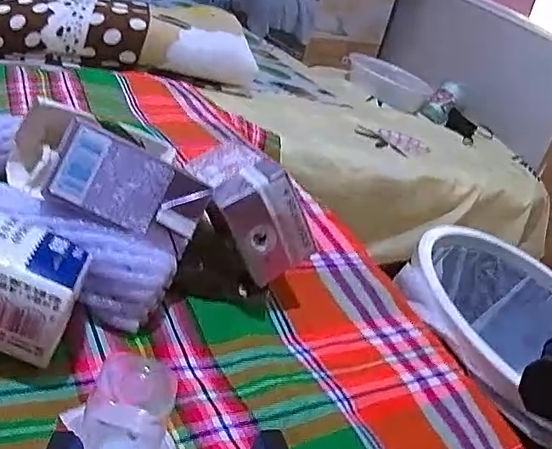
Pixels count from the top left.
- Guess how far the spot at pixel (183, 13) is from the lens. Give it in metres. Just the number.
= 0.918
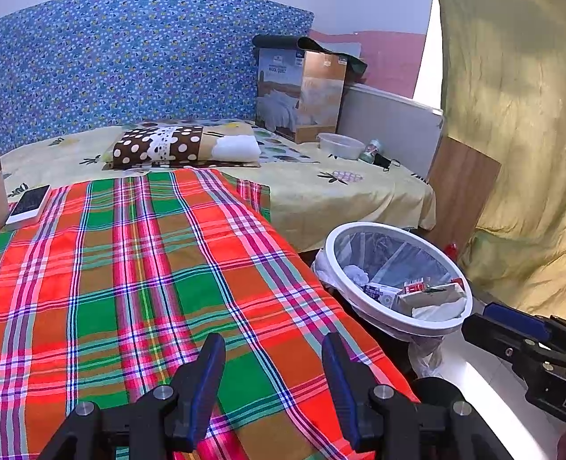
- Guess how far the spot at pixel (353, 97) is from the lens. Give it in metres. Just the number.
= 1.378
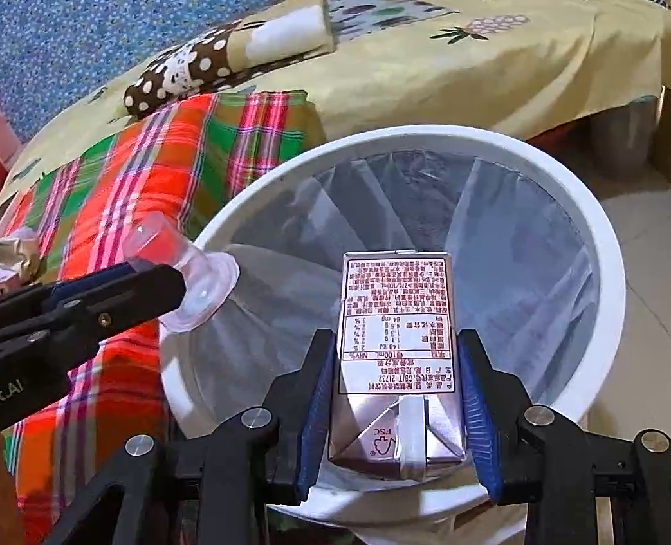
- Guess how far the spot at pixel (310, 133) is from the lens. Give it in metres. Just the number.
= 0.535
